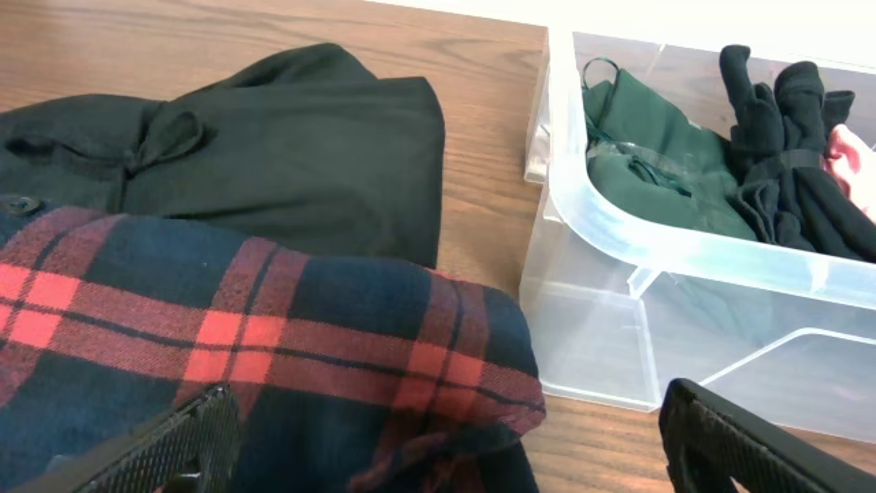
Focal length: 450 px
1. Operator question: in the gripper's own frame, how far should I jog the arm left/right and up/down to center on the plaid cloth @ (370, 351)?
left 0.027 m / down 0.042 m
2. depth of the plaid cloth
roughly 0.175 m
